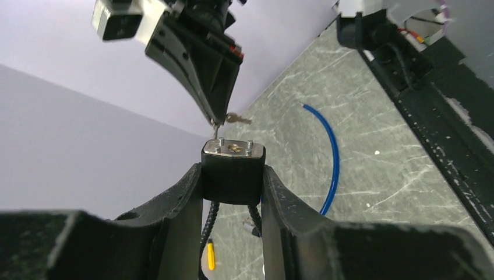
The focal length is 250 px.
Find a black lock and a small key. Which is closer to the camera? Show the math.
Black lock: pixel (232, 158), depth: about 12.8 cm
Small key: pixel (233, 119), depth: about 29.8 cm
Comparison: 12.8 < 29.8
Closer to the camera: black lock
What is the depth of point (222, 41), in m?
0.290
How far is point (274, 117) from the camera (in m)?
0.815
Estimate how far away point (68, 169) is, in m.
0.719
